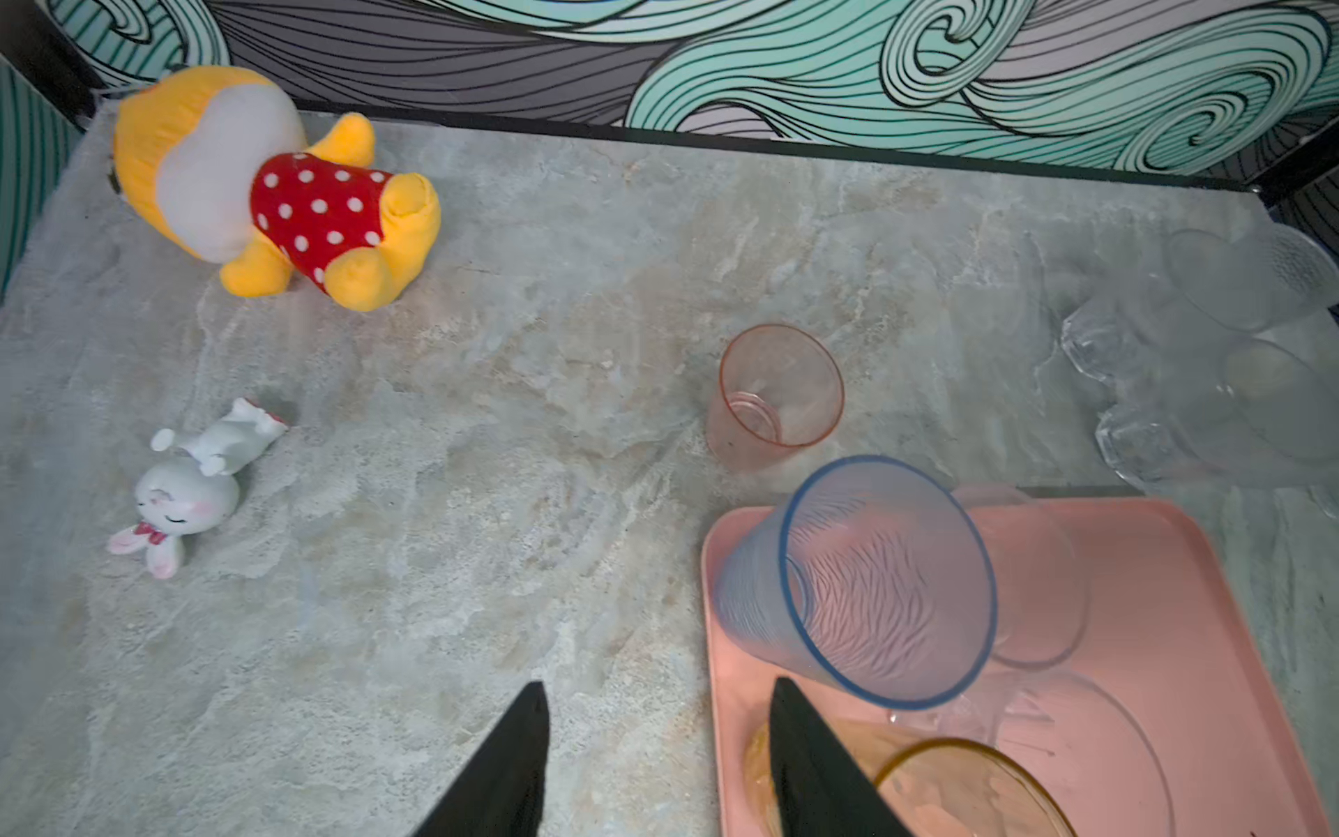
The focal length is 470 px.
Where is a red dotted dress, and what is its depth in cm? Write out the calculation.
Position in the image: (314, 199)
Edges: (302, 273), (328, 162)
Apparent size = sqrt((328 - 302)^2 + (273 - 162)^2) = 114 px
Physical size ≈ 6.8 cm
Distance = focal length * physical size / apparent size = 470 * 6.8 / 114 = 28.0 cm
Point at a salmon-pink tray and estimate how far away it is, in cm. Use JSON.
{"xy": [1169, 652], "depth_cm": 32.1}
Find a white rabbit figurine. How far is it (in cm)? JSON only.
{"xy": [188, 492], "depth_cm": 25.1}
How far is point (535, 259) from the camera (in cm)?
37.0
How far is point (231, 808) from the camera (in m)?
0.23
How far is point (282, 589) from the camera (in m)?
0.27
